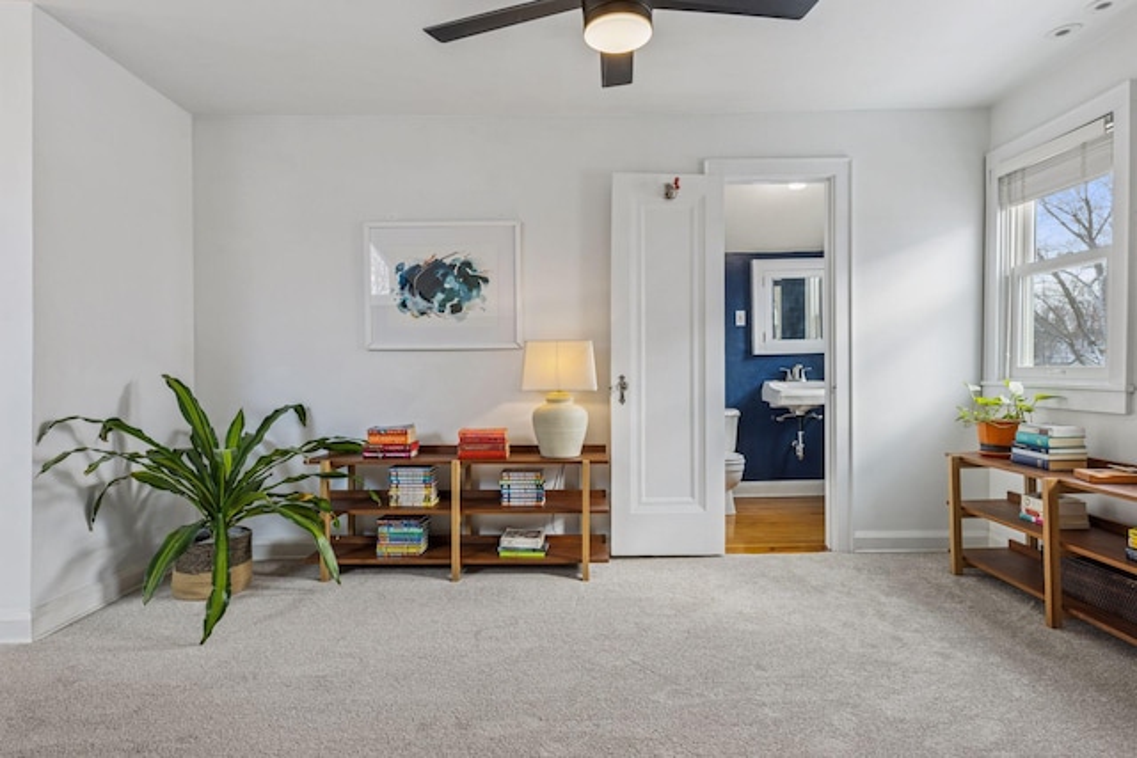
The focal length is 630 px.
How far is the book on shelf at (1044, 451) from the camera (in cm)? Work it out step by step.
Endpoints: (1011, 450), (1086, 453)
True span ≈ 31.4 cm
Span in the image = √((1086 − 1011)² + (453 − 450)²) = 75 px
Distance = focal length × true span ÷ span in the image = 630 × 31.4 ÷ 75 = 263.8 cm
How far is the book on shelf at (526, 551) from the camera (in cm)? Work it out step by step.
Endpoints: (498, 553), (547, 551)
True span ≈ 24.6 cm
Span in the image = √((547 − 498)² + (553 − 551)²) = 49 px
Distance = focal length × true span ÷ span in the image = 630 × 24.6 ÷ 49 = 316.3 cm
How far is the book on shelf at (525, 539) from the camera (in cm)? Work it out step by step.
Endpoints: (499, 538), (545, 539)
True span ≈ 23.5 cm
Span in the image = √((545 − 499)² + (539 − 538)²) = 46 px
Distance = focal length × true span ÷ span in the image = 630 × 23.5 ÷ 46 = 321.8 cm
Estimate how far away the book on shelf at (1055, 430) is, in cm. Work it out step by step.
Endpoints: (1017, 428), (1085, 432)
True span ≈ 28.5 cm
Span in the image = √((1085 − 1017)² + (432 − 428)²) = 68 px
Distance = focal length × true span ÷ span in the image = 630 × 28.5 ÷ 68 = 264.0 cm
